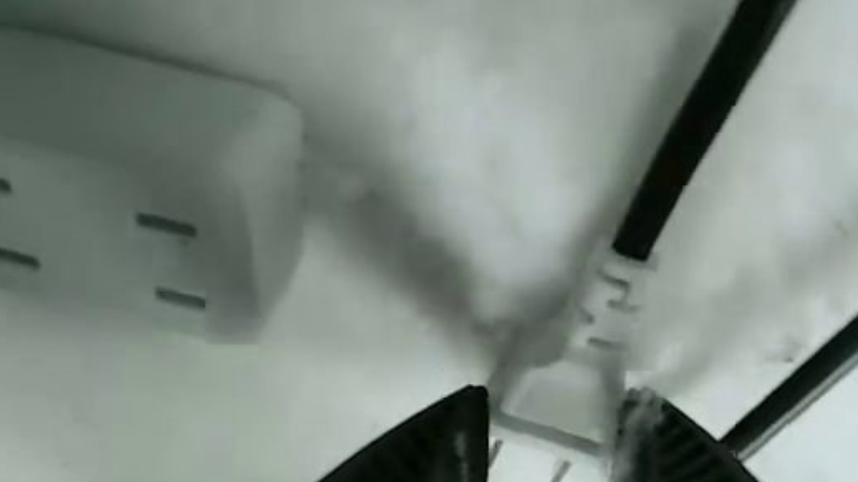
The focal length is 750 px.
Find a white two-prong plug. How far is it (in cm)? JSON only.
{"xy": [570, 388], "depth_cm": 12.2}
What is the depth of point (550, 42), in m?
0.09
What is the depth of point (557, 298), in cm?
11.9
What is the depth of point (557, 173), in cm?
10.3
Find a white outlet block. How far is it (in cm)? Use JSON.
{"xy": [128, 201], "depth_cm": 9.1}
